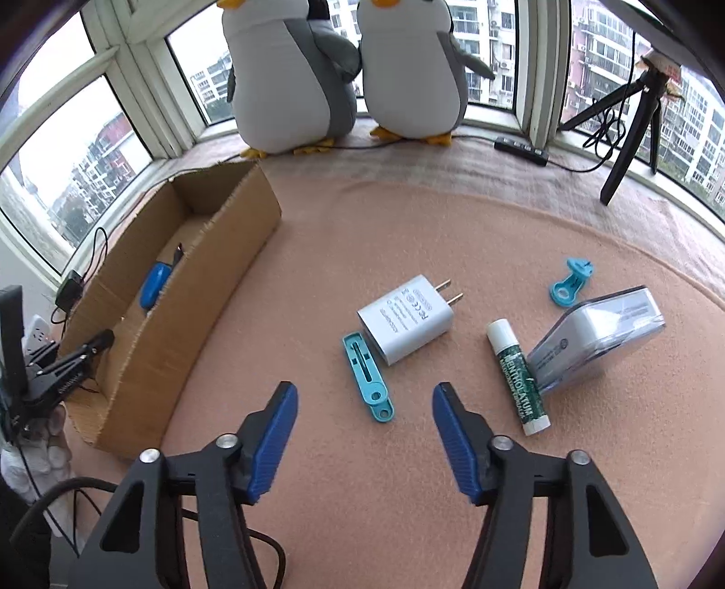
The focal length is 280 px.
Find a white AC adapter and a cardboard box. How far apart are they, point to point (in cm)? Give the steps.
White AC adapter: pixel (411, 316), depth ~ 15.7 cm
Cardboard box: pixel (222, 211), depth ~ 17.3 cm
Gap in the image plane ~ 14.9 cm
Depth gap = 17.3 - 15.7 = 1.6 cm
Distance = sqrt(gap in the image plane**2 + depth gap**2) = sqrt(14.9**2 + 1.6**2) = 15.0 cm
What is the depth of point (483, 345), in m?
0.16
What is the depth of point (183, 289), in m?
0.16
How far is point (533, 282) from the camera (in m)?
0.18
